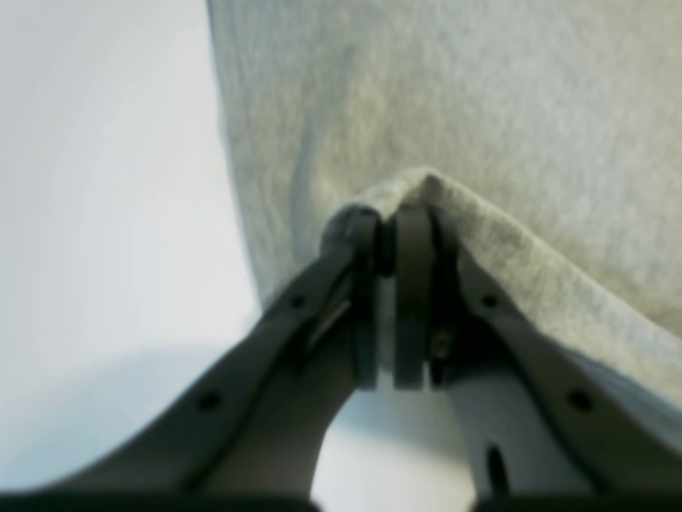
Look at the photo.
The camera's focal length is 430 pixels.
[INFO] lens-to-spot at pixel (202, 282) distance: 0.231 meters
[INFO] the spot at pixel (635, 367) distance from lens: 0.172 meters
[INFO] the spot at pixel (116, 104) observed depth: 0.290 meters
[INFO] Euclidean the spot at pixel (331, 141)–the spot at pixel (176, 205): 0.094 meters
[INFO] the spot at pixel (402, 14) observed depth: 0.293 meters
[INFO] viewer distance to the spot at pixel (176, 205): 0.253 meters
